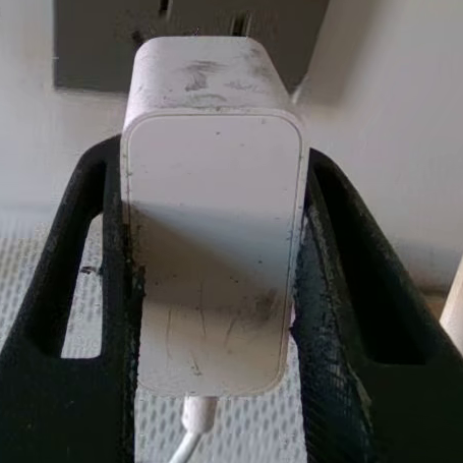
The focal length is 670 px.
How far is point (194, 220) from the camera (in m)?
0.11
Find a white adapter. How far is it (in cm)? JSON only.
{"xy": [214, 138], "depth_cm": 10.6}
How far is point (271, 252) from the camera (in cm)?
11.4
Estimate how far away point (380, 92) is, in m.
0.25
